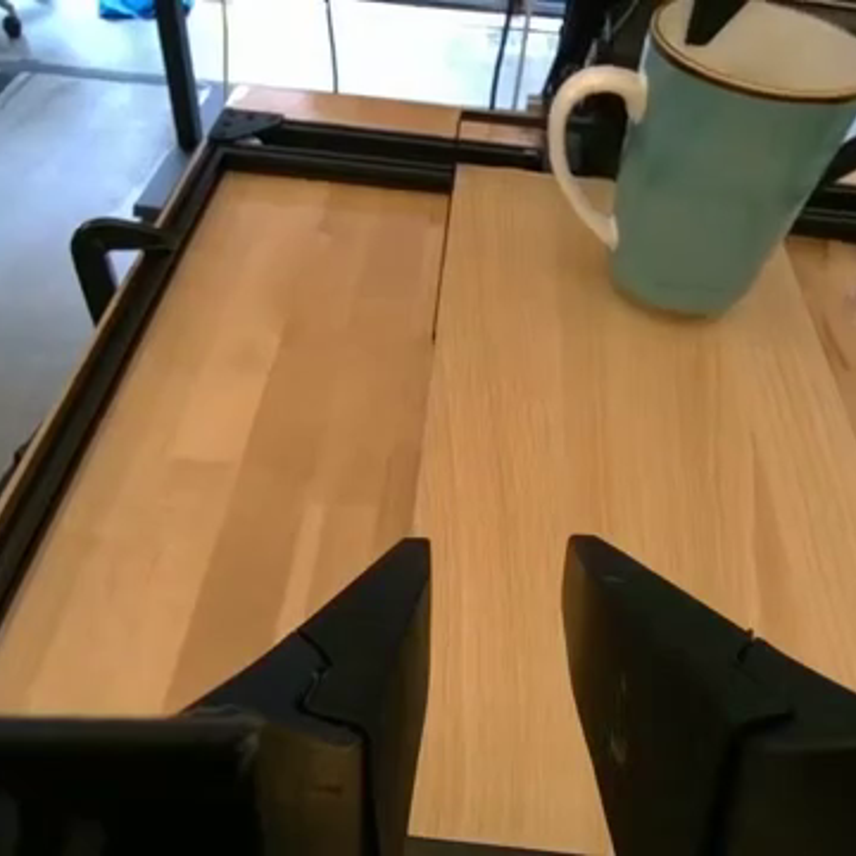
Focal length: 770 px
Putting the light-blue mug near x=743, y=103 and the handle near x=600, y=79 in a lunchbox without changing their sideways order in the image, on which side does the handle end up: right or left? left
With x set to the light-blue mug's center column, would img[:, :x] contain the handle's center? yes
